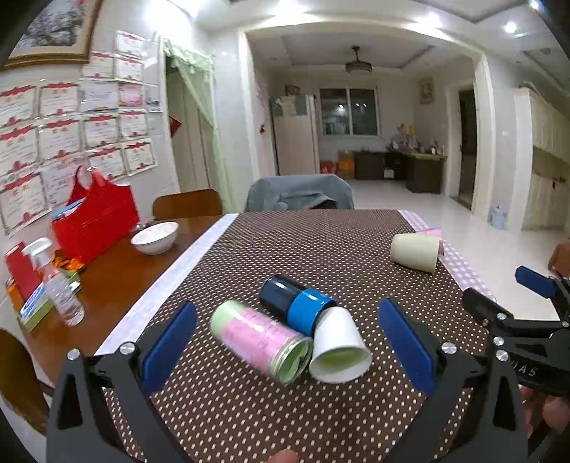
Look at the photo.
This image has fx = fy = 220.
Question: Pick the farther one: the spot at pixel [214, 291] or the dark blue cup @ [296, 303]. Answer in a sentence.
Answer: The spot at pixel [214, 291] is deeper.

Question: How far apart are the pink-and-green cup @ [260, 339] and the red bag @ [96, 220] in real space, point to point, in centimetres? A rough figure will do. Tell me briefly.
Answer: Approximately 83 cm.

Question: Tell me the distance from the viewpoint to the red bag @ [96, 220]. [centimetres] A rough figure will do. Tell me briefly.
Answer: Roughly 63 cm.

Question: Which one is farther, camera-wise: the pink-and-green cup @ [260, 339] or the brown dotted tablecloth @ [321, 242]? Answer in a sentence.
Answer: The brown dotted tablecloth is further.

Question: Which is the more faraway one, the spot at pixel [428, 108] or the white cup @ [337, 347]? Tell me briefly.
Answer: Looks like the spot at pixel [428, 108].

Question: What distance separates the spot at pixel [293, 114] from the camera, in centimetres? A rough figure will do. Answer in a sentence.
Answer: I'd estimate 344 cm.

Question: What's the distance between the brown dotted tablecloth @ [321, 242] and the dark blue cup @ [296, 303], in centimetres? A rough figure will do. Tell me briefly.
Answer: Straight line: 30 cm.

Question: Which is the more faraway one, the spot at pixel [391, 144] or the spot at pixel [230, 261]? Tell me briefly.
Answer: Looks like the spot at pixel [391, 144].

